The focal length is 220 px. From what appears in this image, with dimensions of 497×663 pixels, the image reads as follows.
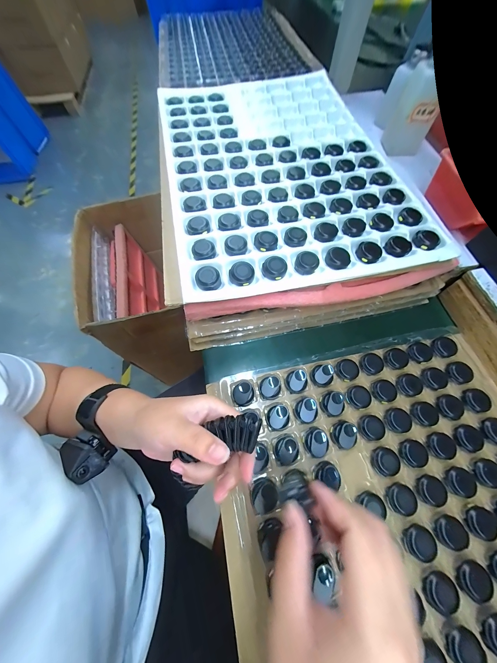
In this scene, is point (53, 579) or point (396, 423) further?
point (396, 423)

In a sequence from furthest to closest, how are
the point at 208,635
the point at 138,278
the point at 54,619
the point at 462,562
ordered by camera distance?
the point at 138,278 → the point at 208,635 → the point at 462,562 → the point at 54,619

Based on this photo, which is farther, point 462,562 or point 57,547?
point 462,562

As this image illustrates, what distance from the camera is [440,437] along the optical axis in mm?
271

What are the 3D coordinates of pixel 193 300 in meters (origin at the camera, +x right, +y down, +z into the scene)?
(-0.062, -0.035, 0.253)

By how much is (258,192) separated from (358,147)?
205 mm

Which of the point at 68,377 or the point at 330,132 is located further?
the point at 330,132

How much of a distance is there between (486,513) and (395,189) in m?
0.41

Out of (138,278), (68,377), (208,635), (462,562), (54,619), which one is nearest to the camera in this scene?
(54,619)

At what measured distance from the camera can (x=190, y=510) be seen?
46.5 cm

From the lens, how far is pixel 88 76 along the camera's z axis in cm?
161.8

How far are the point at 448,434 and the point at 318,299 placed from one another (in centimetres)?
22.7

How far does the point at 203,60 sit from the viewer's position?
0.51 m

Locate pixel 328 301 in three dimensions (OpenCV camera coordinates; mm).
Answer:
(102, -38, 284)

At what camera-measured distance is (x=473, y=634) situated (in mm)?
201

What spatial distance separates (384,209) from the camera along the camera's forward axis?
0.32 metres

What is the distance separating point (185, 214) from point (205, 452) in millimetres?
292

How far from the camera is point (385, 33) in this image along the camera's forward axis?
854 millimetres

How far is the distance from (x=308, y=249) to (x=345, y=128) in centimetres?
28.9

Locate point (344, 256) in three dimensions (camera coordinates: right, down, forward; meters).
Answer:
(0.122, -0.095, 0.284)

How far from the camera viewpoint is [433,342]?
321 mm

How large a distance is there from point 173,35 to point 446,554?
109.8cm

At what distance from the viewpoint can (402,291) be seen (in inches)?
12.61
